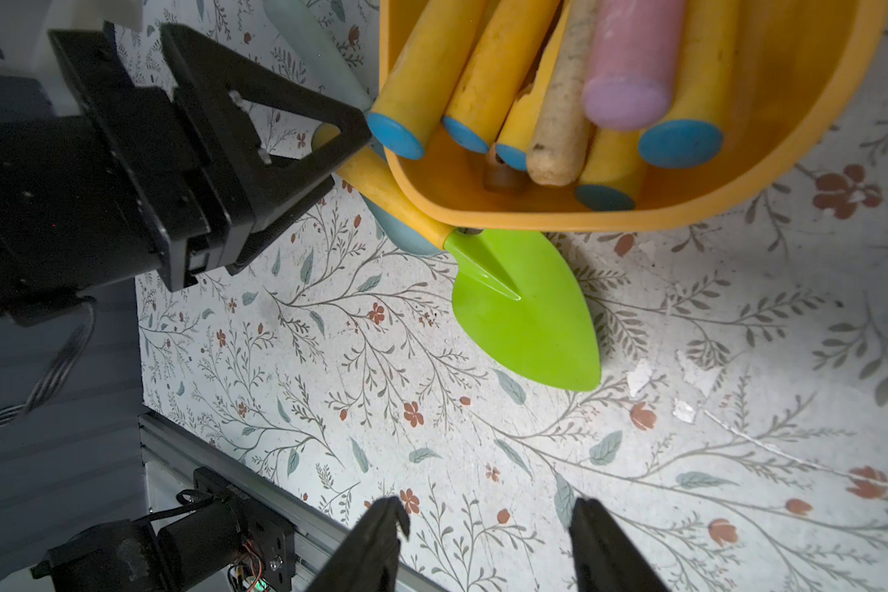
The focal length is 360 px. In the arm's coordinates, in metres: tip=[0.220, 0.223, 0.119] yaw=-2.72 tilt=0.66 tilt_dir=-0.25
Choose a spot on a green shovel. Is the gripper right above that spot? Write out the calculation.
Green shovel: at (525, 315)
Going straight down, the gripper lands at: (600, 401)
Error right in the image: about -0.043 m
Error up in the image: about 0.041 m
Image right, in the arm's axes = (cos(yaw), sin(yaw)) = (cos(-2.72), sin(-2.72)) = (-0.912, -0.409)
Image up, in the arm's axes = (-sin(yaw), cos(yaw)) = (0.409, -0.912)
Move = error right * image right + error up * image up = -0.043 * (-0.912, -0.409) + 0.041 * (0.409, -0.912) = (0.056, -0.020) m
Target = tip + move = (0.220, 0.223) + (0.056, -0.020) = (0.276, 0.203) m
Distance to move = sqrt(0.056^2 + (-0.020)^2) = 0.059 m
Lined up (within 0.02 m)? 0.059 >= 0.02, so no
